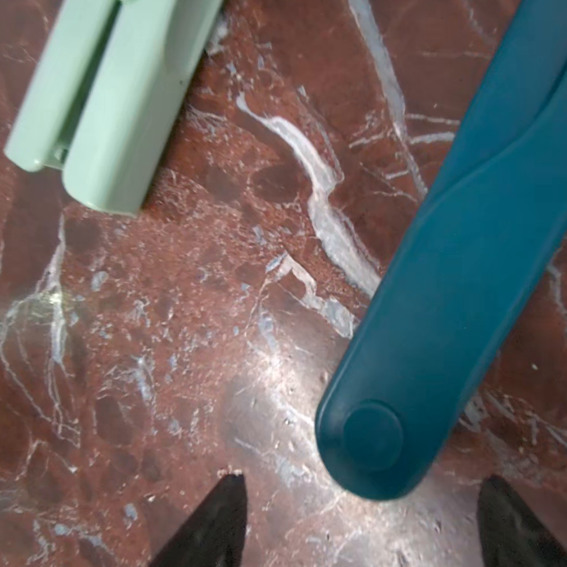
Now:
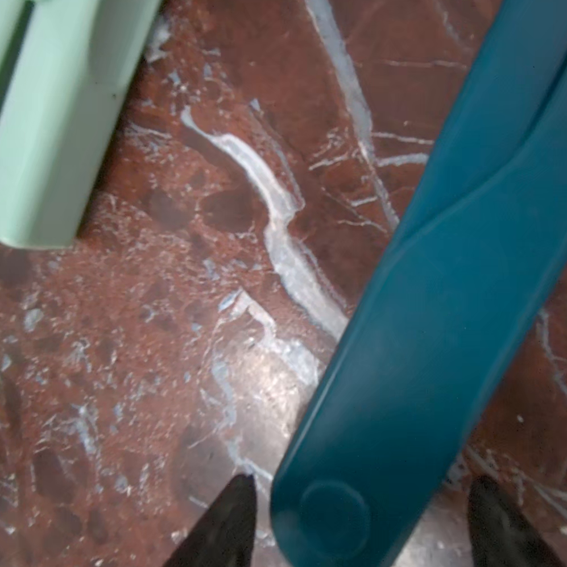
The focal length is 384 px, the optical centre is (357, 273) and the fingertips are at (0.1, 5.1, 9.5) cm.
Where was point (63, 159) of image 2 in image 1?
[138, 136]
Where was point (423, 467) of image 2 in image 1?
[449, 390]
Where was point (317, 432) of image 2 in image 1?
[357, 363]
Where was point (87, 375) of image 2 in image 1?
[146, 329]
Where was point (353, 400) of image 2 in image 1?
[389, 335]
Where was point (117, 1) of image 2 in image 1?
[190, 2]
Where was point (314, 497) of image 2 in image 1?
[355, 418]
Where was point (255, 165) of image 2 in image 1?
[301, 143]
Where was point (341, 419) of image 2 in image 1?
[379, 352]
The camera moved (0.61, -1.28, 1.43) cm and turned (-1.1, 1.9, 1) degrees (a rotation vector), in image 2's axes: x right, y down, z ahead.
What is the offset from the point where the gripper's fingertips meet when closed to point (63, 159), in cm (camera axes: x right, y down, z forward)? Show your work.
Match in image 1: (138, 136)
Lens distortion: small
Without the rotation = (138, 136) rotated by (1.1, -1.9, -1) degrees = (117, 129)
Parallax in x = 117 - 63 = 54 px
Pixels from centre = 117 - 357 = -240 px
Depth = (focal length * move right - pixels from centre * move ahead) / parallax = (384 * 0.61 - (-240) * 1.43) / 54 = (234.24 - (-343.2)) / 54 = 577.44 / 54 = 10.7 cm
Right of the camera ~ -8.2 cm
Down from the camera ~ -3.0 cm
From the fingertips = (right, down, depth) - fingertips = (-8.2, -3.0, 10.7) - (0.1, 5.1, 9.5) = (-8.3, -8.1, 1.2) cm
If I closed now, would that point be between the fingertips? no
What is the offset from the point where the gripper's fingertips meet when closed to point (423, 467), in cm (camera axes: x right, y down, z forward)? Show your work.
Match in image 1: (449, 390)
Lens distortion: small
Without the rotation = (449, 390) rotated by (1.1, -1.9, -1) degrees = (437, 380)
Parallax in y = 380 - 467 = -87 px
Pixels from centre = 380 - 273 = 107 px
Depth = (focal length * move down - pixels from centre * move ahead) / parallax = (384 * (-1.28) - 107 * 1.43) / (-87) = (-491.52 - 153.01) / (-87) = -644.53 / (-87) = 7.4 cm
Right of the camera ~ 1.3 cm
Down from the camera ~ 3.5 cm
From the fingertips = (right, down, depth) - fingertips = (1.3, 3.5, 7.4) - (0.1, 5.1, 9.5) = (1.2, -1.6, -2.1) cm
If I closed now, would that point be between the fingertips? no
